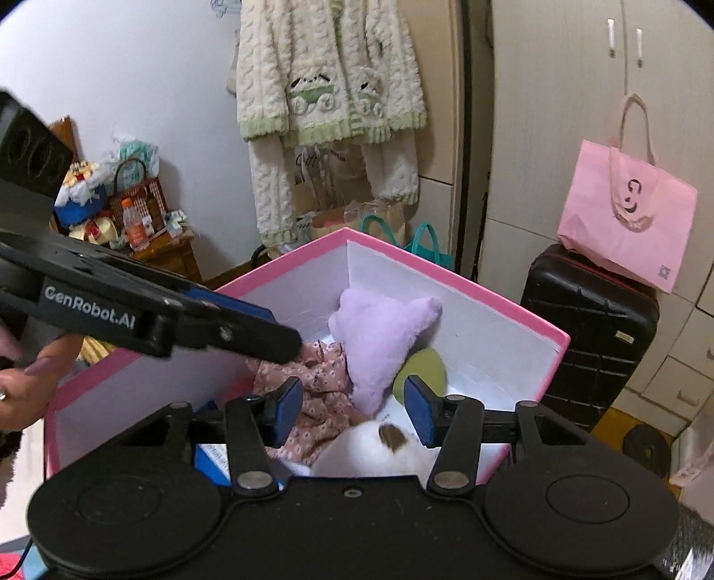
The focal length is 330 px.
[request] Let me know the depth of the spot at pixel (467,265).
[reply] Around 120.1 centimetres.
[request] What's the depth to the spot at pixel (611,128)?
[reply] Around 51.0 centimetres.
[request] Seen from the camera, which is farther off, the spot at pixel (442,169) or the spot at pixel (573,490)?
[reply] The spot at pixel (442,169).
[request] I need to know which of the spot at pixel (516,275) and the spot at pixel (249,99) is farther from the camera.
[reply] The spot at pixel (516,275).
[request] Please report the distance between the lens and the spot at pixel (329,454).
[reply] Around 18.4 centimetres.
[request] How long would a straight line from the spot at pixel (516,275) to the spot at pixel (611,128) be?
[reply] Around 52.9 centimetres.
